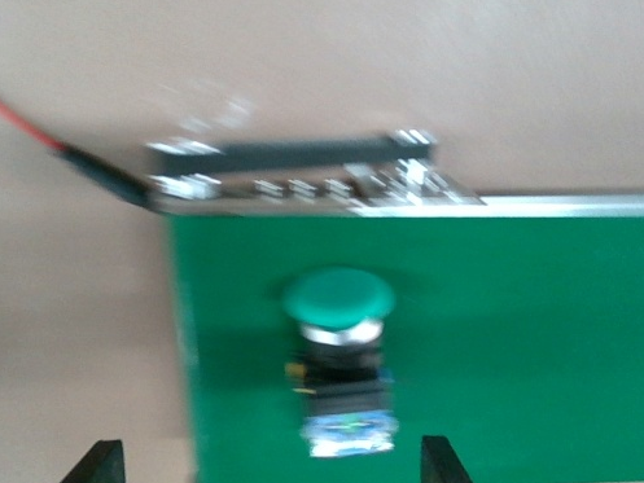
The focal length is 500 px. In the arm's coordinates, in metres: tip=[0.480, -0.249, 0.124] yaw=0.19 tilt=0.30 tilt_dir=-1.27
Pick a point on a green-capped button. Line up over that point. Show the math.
Green-capped button: at (338, 358)
Going straight down, the gripper lands at: (278, 341)
Offset right in the picture ≈ 0.026 m
Offset up in the picture ≈ -0.004 m
Picture right, in the arm's axes = (cos(yaw), sin(yaw)) = (cos(0.19), sin(0.19)) = (0.982, 0.189)
Picture up, in the arm's axes = (-sin(yaw), cos(yaw)) = (-0.189, 0.982)
Move = offset right × picture right + offset up × picture up = 0.026 × (0.982, 0.189) + (-0.004) × (-0.189, 0.982) = (0.026, 0.001) m
Goal = tip + move = (0.480, -0.249) + (0.026, 0.001) = (0.506, -0.248) m
Distance to move = √(0.026² + 0.001²) = 0.026 m
Lined up before the move (within 0.02 m)? 0.026 ≥ 0.02, so no
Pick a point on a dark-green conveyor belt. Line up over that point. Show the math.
Dark-green conveyor belt: at (563, 333)
Going straight down, the gripper lands at: (278, 341)
Offset right in the picture ≈ 0.129 m
Offset up in the picture ≈ 0.001 m
Picture right, in the arm's axes = (cos(yaw), sin(yaw)) = (cos(0.19), sin(0.19)) = (0.982, 0.189)
Picture up, in the arm's axes = (-sin(yaw), cos(yaw)) = (-0.189, 0.982)
Move = offset right × picture right + offset up × picture up = 0.129 × (0.982, 0.189) + 0.001 × (-0.189, 0.982) = (0.126, 0.025) m
Goal = tip + move = (0.480, -0.249) + (0.126, 0.025) = (0.606, -0.224) m
Distance to move = √(0.126² + 0.025²) = 0.128 m
Lined up before the move (within 0.02 m)? 0.128 ≥ 0.02, so no
